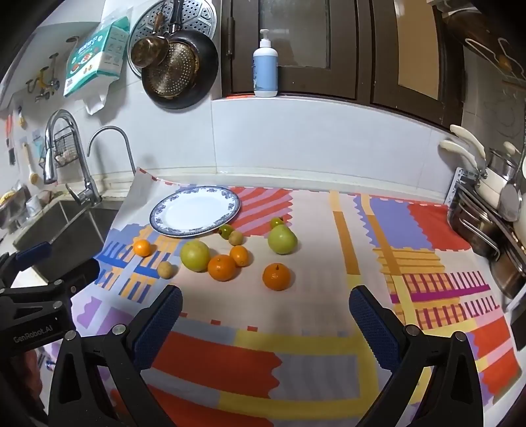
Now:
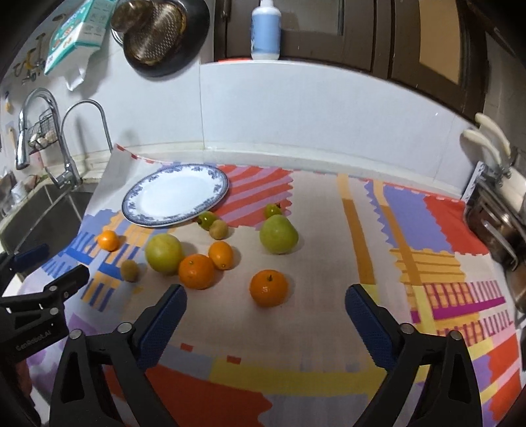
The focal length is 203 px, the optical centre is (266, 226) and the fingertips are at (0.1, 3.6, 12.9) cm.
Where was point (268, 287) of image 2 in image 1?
[276, 274]
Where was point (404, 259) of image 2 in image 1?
[385, 256]
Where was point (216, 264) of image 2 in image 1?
[236, 262]
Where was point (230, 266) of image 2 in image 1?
[246, 263]
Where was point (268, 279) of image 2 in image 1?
[276, 269]
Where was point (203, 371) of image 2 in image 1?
[228, 339]
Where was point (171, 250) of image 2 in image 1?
[202, 252]
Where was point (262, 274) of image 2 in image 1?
[271, 266]
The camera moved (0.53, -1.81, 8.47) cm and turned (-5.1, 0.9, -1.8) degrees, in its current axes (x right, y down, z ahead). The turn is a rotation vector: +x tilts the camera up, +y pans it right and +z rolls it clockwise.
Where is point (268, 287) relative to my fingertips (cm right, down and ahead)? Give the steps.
In image 1: (276, 274)
Lens distortion: small
Without the rotation = (276, 274) rotated by (5.1, -0.9, 1.8) degrees = (271, 255)
Disparity in y = 255 - 287 = -32 px
Pixels from centre = 255 - 226 = 29 px
Depth = (focal length × move down - pixels from centre × move ahead) / disparity = (203 × (-1.81) - 29 × 8.47) / (-32) = (-367.43 - 245.63) / (-32) = -613.06 / (-32) = 19.2 cm
Right of the camera = (x - centre x) × depth / focal length = (268 - 266) × 19.2 / 203 = 0.2 cm
Down from the camera = (y - centre y) × depth / focal length = (287 - 226) × 19.2 / 203 = 5.8 cm
From the fingertips = (right, down, depth) - fingertips = (0.2, 5.8, 19.2) - (0.1, 3.6, 12.9) = (0.1, 2.2, 6.3) cm
Is that point where the fingertips would close? no
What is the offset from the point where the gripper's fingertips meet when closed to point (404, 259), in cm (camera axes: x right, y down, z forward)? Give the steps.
In image 1: (385, 256)
Lens distortion: too large to triangulate
Depth by eye ≈ 26.1 cm
Right of the camera ≈ 21.7 cm
Down from the camera ≈ 5.3 cm
From the fingertips = (right, down, depth) - fingertips = (21.7, 5.3, 26.1) - (0.1, 3.6, 12.9) = (21.6, 1.7, 13.2) cm
Is that point where the fingertips would close? no
